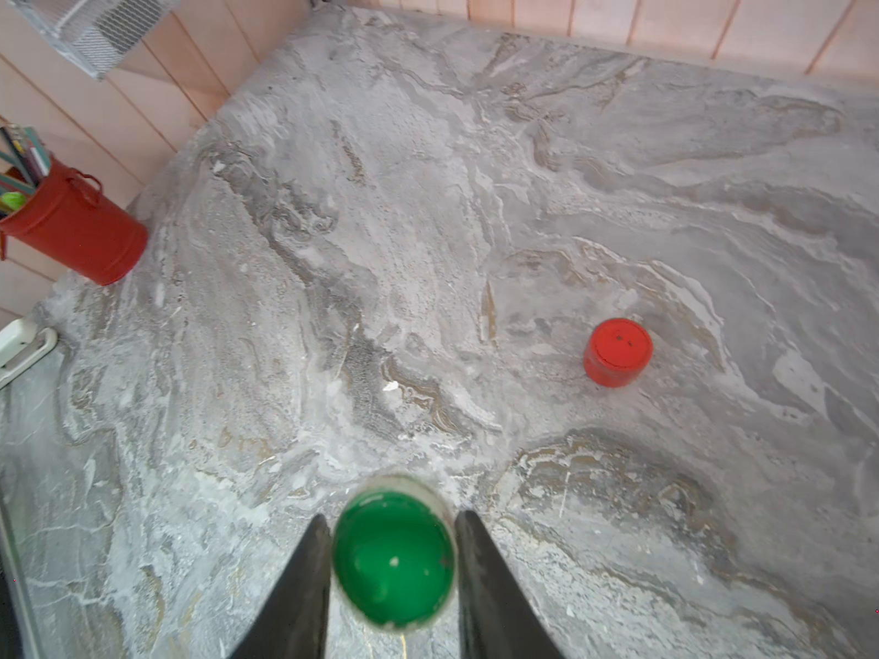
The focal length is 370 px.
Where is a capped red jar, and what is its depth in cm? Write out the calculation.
Location: (619, 350)
Edge pixels: (600, 385), (634, 322)
Size in the image = √((634 − 600)² + (385 − 322)²) = 72 px
Physical size ≈ 4.3 cm
Depth = focal length × physical size / size in the image = 370 × 4.3 / 72 = 22.1 cm
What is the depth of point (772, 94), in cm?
29.1
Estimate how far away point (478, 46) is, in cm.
42.6
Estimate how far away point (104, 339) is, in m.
0.43
